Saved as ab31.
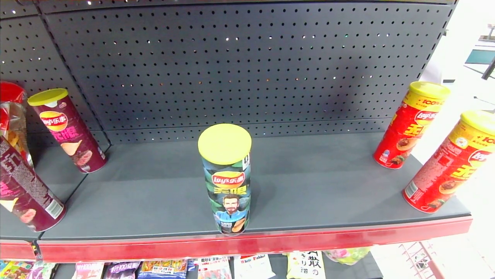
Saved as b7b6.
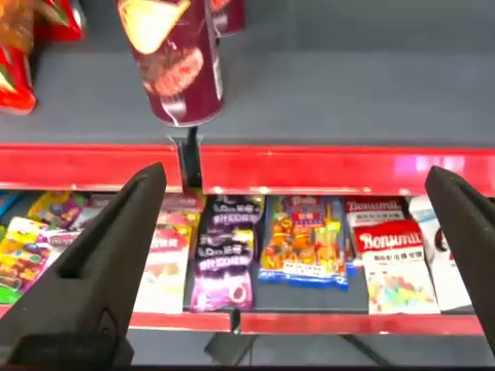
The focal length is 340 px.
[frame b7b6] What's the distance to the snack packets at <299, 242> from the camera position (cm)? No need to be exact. around 64 centimetres
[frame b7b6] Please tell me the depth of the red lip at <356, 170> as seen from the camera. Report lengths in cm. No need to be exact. around 27 centimetres
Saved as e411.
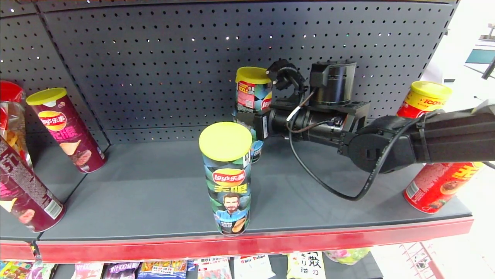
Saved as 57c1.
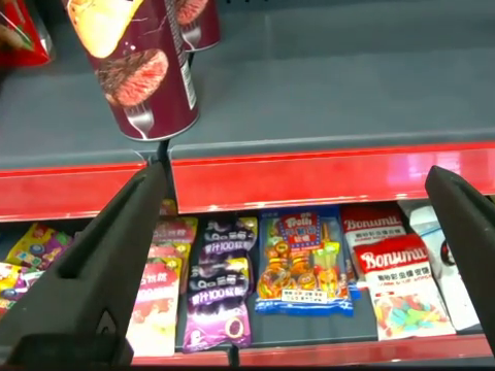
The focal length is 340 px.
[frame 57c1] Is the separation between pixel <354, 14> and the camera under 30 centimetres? no
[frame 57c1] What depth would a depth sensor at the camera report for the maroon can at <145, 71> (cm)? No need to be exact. around 24 centimetres
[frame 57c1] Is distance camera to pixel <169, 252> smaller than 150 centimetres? yes
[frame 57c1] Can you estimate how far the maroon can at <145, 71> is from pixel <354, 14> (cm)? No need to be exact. around 31 centimetres
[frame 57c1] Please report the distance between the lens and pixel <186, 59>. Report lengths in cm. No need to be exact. around 25 centimetres
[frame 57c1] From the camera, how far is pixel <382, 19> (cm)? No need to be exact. around 41 centimetres
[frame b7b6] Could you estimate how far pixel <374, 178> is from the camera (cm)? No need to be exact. around 27 centimetres
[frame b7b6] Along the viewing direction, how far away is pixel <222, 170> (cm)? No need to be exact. around 29 centimetres
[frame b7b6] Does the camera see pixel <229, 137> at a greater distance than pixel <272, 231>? no
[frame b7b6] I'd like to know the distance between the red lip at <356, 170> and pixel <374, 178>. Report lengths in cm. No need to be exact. around 2 centimetres
